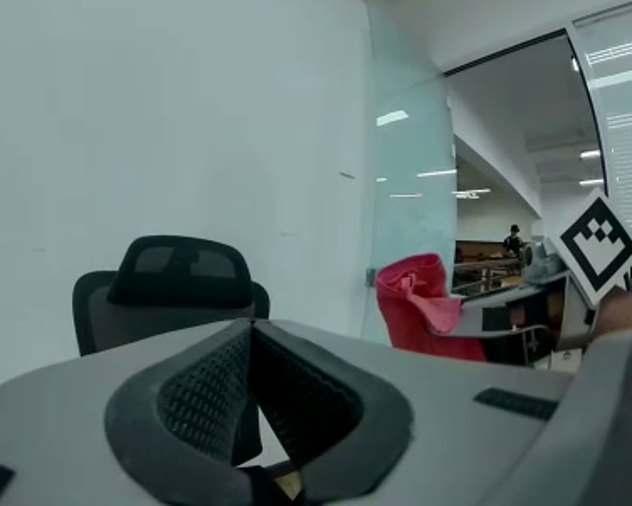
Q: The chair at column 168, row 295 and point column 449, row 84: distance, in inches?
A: It comes to 83.1 in.
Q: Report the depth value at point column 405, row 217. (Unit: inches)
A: Approximately 49.8 in.
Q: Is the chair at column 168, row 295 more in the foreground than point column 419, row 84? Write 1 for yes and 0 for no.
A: 1
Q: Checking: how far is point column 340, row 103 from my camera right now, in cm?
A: About 99.4 cm.
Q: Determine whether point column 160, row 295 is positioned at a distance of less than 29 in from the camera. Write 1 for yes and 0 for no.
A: 1
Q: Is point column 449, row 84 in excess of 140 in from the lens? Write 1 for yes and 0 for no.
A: 0
